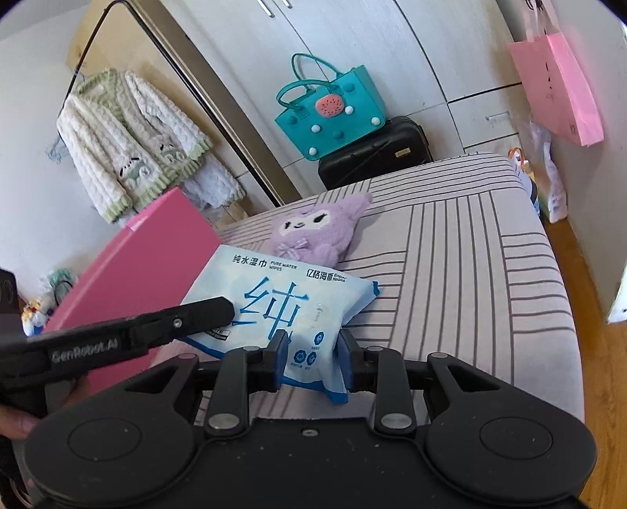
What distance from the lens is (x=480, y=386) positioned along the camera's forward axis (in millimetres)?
69

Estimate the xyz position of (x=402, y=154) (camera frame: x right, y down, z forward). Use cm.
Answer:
(27.5, -34.8, 78.3)

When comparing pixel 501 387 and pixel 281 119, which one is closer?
pixel 501 387

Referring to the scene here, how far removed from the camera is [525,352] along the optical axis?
10.8 cm

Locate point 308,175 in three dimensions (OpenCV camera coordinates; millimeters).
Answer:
(-4, -394, 1147)

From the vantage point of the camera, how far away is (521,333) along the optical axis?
4.56 inches

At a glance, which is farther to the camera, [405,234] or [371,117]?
[371,117]

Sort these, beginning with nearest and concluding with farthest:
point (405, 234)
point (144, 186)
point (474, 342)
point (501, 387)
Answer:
1. point (501, 387)
2. point (474, 342)
3. point (405, 234)
4. point (144, 186)

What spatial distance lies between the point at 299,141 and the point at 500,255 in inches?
32.81

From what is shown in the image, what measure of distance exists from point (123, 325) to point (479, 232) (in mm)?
221

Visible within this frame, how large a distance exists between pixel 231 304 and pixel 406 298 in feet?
0.349

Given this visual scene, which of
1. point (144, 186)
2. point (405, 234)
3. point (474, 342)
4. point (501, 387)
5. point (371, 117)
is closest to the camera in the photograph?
point (501, 387)

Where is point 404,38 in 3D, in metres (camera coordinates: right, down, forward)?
(0.309, -0.759, 0.685)

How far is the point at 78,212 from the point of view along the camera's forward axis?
1223 mm

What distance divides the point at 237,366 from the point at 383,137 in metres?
0.851

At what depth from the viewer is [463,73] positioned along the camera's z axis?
71.1 cm

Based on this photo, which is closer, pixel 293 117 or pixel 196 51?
pixel 293 117

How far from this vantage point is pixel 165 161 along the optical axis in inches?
40.57

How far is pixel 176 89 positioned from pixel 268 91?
0.505 meters

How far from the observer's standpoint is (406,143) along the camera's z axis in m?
0.761

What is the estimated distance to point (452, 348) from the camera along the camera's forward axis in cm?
13.4

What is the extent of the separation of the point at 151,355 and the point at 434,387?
0.304 meters

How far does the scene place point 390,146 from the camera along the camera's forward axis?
0.775 meters
